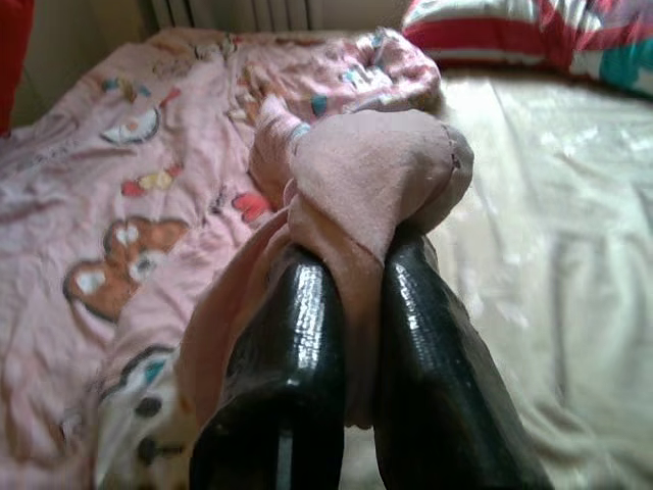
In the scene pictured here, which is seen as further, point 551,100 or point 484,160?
point 551,100

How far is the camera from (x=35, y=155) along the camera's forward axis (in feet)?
2.69

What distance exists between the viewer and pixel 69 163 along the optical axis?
2.516ft

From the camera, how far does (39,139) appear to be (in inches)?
34.11

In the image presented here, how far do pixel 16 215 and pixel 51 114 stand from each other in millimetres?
367

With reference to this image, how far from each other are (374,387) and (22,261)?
69.8 centimetres

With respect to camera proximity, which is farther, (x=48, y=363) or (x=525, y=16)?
(x=525, y=16)

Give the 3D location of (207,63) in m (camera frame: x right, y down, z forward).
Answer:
(-0.320, -0.496, 1.121)

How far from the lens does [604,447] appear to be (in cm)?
36.5

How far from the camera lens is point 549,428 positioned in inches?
14.97

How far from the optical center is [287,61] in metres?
1.18

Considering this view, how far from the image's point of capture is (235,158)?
2.528 ft

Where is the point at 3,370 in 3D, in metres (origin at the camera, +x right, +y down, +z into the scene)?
(-0.361, 0.144, 0.459)

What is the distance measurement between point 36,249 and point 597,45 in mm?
1161

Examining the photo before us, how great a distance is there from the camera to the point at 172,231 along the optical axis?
619mm

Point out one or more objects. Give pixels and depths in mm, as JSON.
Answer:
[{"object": "striped pillow", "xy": [532, 30], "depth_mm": 963}]

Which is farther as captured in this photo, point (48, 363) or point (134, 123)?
point (134, 123)

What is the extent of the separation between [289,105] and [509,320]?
2.220 feet
